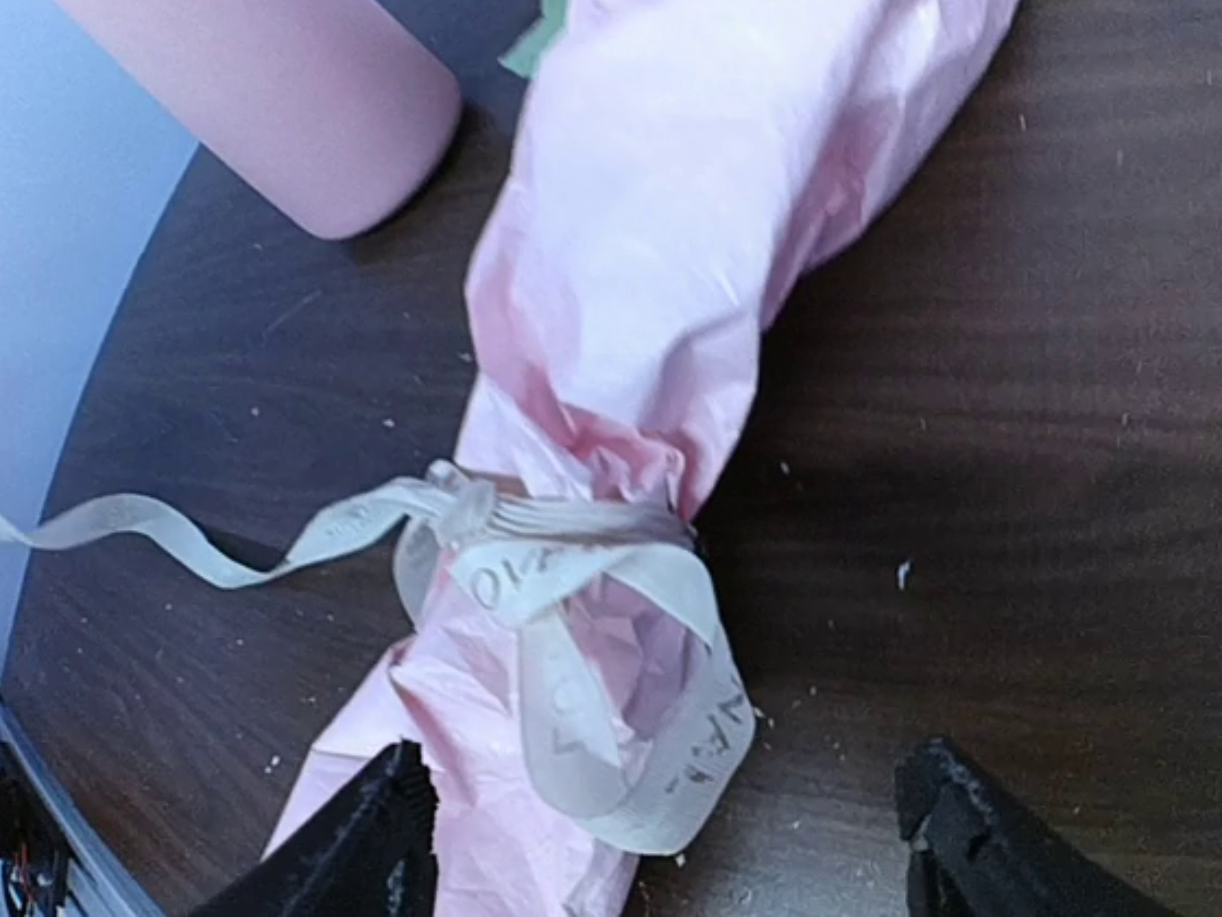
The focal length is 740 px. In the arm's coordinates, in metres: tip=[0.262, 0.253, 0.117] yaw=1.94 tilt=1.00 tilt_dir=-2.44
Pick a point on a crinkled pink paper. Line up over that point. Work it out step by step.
Crinkled pink paper: pixel (782, 31)
Spot straight below the gripper: (849, 765)
Error right in the picture ≈ 0.031 m (measured parallel to the ground, though from here the point appears left of the landing spot)
Error up in the picture ≈ 0.152 m
Picture right, in the arm's axes = (cos(yaw), sin(yaw)) = (cos(1.94), sin(1.94)) = (-0.361, 0.933)
Picture up, in the arm's axes = (-sin(yaw), cos(yaw)) = (-0.933, -0.361)
Move = error right × picture right + error up × picture up = 0.031 × (-0.361, 0.933) + 0.152 × (-0.933, -0.361) = (-0.153, -0.026) m
Target = tip + move = (0.262, 0.253) + (-0.153, -0.026) = (0.109, 0.227) m
Length of the move = √((-0.153)² + (-0.026)²) = 0.155 m
Lined up before the move (within 0.02 m)? 0.155 ≥ 0.02, so no
